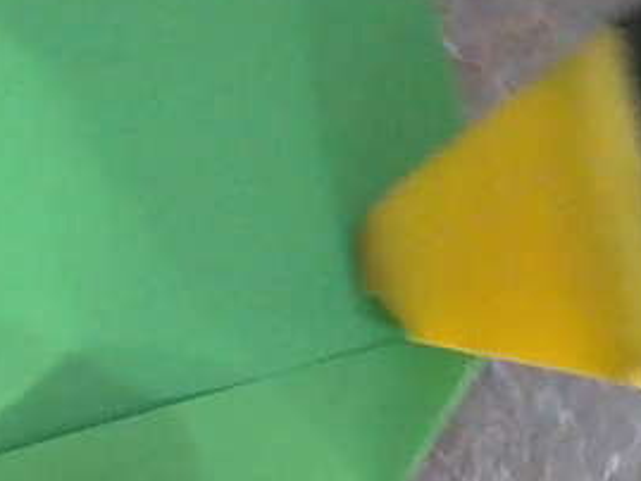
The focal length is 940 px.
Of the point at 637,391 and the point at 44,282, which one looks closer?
the point at 44,282

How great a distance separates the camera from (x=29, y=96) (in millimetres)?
108

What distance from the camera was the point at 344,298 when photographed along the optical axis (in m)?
0.121

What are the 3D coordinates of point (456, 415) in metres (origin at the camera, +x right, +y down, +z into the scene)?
(0.025, 0.033, 0.177)

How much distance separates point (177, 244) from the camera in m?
0.112

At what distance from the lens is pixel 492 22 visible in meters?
0.221

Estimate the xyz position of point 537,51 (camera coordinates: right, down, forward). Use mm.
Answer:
(49, -43, 229)

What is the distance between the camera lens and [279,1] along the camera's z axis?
130mm

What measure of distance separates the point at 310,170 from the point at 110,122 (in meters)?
0.027

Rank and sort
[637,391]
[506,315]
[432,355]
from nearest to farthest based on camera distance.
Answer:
[506,315]
[432,355]
[637,391]

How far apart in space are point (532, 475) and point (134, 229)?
0.360 feet

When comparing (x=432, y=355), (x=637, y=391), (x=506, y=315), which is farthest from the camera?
(x=637, y=391)

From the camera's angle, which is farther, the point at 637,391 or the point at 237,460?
the point at 637,391

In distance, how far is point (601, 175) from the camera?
0.305 feet

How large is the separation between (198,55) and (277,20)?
0.014 m

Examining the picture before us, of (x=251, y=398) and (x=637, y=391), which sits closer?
(x=251, y=398)

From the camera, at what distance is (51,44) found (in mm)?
111

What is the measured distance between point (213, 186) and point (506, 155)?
36 mm

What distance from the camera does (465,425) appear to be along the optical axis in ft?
0.585

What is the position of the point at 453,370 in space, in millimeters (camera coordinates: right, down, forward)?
(17, 17, 126)

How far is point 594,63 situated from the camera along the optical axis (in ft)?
0.306
